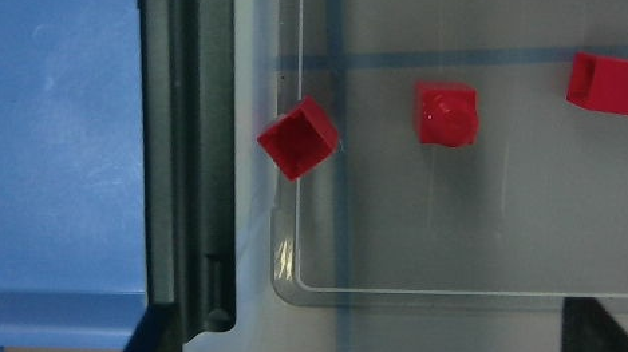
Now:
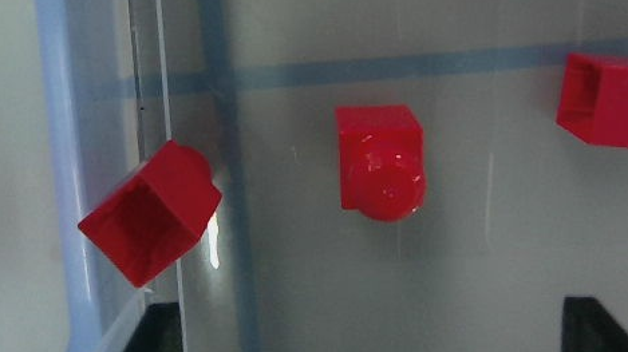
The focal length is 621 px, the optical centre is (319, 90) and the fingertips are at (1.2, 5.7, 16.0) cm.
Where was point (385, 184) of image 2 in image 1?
[453, 122]
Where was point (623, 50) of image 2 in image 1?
[613, 52]
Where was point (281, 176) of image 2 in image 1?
[373, 128]
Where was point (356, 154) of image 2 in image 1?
[433, 105]
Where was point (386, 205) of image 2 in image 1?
[454, 136]
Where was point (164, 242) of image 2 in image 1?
[306, 156]
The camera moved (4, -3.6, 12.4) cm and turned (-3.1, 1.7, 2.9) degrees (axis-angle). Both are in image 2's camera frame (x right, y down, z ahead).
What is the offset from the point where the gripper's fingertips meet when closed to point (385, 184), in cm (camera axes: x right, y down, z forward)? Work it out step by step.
In image 1: (453, 122)
Lens distortion: small
Without the rotation = (453, 122) rotated by (3.1, -1.7, -2.9) degrees = (434, 82)
Shift in y = 82 − 184 = -102 px
Pixels from centre = 82 − 90 = -8 px
Depth = (focal length × move down − pixels from centre × move ahead) ÷ shift = (621 × (-3.6) − (-8) × 12.4) ÷ (-102) = (-2235.6 − (-99.2)) ÷ (-102) = -2136.4 ÷ (-102) = 20.9 cm
Right of the camera = (x − centre x) × depth ÷ focal length = (385 − 319) × 20.9 ÷ 621 = 2.2 cm
Down from the camera = (y − centre y) × depth ÷ focal length = (184 − 90) × 20.9 ÷ 621 = 3.2 cm
Offset = (right, down, depth) − fingertips = (2.2, 3.2, 20.9) − (1.2, 5.7, 16.0) = (1.0, -2.5, 4.9) cm
If I closed now, would that point be between the fingertips? no
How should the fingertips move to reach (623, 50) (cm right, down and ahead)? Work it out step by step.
In image 1: (613, 52)
Lens distortion: small
Without the rotation = (613, 52) rotated by (3.1, -1.7, -2.9) degrees = (589, 5)
Shift in y = 5 − 50 = -45 px
Pixels from centre = 5 − 90 = -85 px
Depth = (focal length × move down − pixels from centre × move ahead) ÷ shift = (621 × (-3.6) − (-85) × 12.4) ÷ (-45) = (-2235.6 − (-1054)) ÷ (-45) = -1181.6 ÷ (-45) = 26.3 cm
Right of the camera = (x − centre x) × depth ÷ focal length = (623 − 319) × 26.3 ÷ 621 = 12.9 cm
Down from the camera = (y − centre y) × depth ÷ focal length = (50 − 90) × 26.3 ÷ 621 = -1.7 cm
Offset = (right, down, depth) − fingertips = (12.9, -1.7, 26.3) − (1.2, 5.7, 16.0) = (11.7, -7.4, 10.3) cm
If I closed now, would that point be between the fingertips? no
